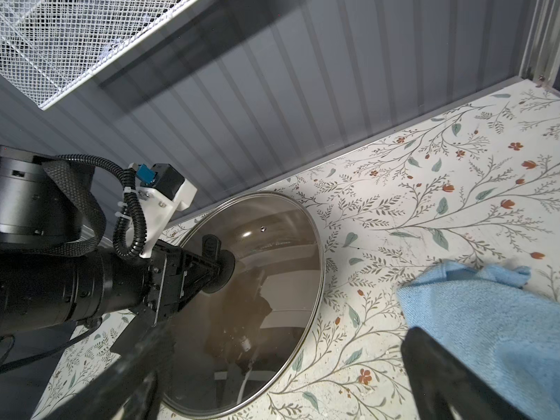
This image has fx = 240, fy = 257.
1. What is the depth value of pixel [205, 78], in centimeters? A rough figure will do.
44 centimetres
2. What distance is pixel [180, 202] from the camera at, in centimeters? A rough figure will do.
26 centimetres
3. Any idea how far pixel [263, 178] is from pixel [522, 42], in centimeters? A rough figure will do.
56 centimetres
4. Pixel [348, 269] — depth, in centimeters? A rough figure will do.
38 centimetres
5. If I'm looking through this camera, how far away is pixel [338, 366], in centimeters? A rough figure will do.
31 centimetres
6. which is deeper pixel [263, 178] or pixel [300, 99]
pixel [263, 178]
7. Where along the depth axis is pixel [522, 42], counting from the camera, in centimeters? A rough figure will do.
39 centimetres
